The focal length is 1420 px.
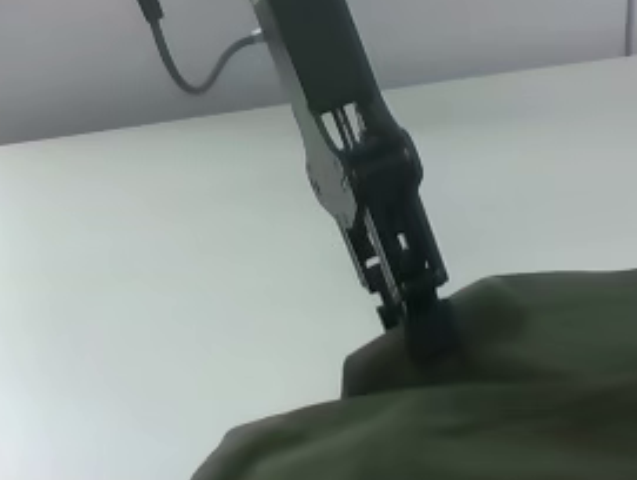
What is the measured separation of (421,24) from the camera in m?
0.867

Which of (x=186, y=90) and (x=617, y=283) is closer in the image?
(x=617, y=283)

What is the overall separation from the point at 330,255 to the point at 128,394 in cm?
13.7

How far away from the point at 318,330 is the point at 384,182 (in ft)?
0.312

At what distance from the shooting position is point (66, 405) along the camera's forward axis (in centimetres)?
55.6

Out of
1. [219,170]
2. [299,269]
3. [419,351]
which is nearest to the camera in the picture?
[419,351]

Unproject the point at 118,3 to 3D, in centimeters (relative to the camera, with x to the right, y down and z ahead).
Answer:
(-11.8, -13.9, 84.0)

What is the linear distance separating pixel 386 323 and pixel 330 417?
7.1 centimetres

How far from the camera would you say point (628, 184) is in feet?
2.268

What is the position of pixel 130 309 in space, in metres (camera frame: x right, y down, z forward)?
(-0.083, 0.031, 0.626)

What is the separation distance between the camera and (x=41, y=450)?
52.9 cm

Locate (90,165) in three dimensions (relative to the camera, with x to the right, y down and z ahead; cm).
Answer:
(-12.6, -4.1, 78.4)

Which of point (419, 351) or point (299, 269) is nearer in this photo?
point (419, 351)

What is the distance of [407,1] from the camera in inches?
33.87

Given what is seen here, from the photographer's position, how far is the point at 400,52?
874 mm

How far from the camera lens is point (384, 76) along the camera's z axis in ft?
2.884

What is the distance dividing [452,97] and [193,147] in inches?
6.02

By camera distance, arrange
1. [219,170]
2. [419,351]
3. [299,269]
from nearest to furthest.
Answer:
[419,351] → [299,269] → [219,170]

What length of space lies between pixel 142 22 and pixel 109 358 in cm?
31.6

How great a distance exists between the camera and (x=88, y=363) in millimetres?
585

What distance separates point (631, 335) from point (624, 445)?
8.3 cm

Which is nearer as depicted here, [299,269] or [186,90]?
[299,269]

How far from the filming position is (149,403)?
551mm
